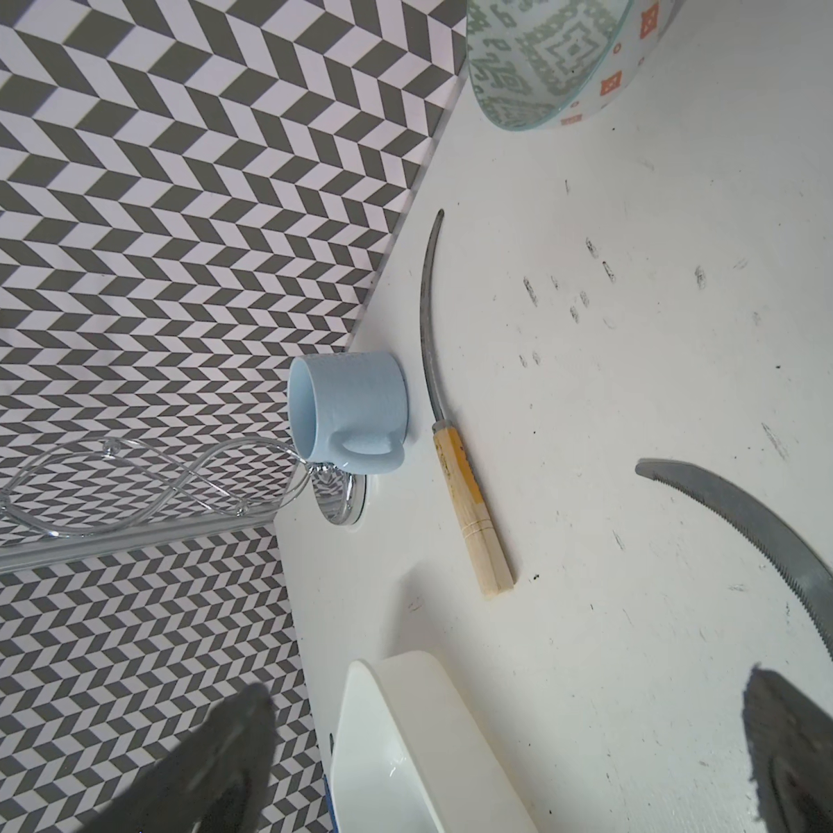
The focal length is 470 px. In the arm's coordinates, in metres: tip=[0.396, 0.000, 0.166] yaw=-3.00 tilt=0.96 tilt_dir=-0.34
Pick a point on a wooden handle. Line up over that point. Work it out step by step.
Wooden handle: at (466, 495)
Going straight down, the gripper lands at: (775, 548)
Offset right in the image ≈ -0.191 m
Offset up in the image ≈ -0.012 m, ignoring height (the point only appears above the landing spot because of the viewpoint)
Image right, in the arm's axes = (cos(yaw), sin(yaw)) = (cos(-3.00), sin(-3.00)) = (-0.990, -0.141)
Image up, in the arm's axes = (-sin(yaw), cos(yaw)) = (0.141, -0.990)
Move = offset right × image right + offset up × image up = -0.191 × (-0.990, -0.141) + (-0.012) × (0.141, -0.990) = (0.187, 0.039) m
Target = tip + move = (0.396, 0.000) + (0.187, 0.039) = (0.583, 0.039) m
Distance to move = √(0.187² + 0.039²) = 0.191 m
Already lined up (within 0.02 m)? 0.191 ≥ 0.02, so no
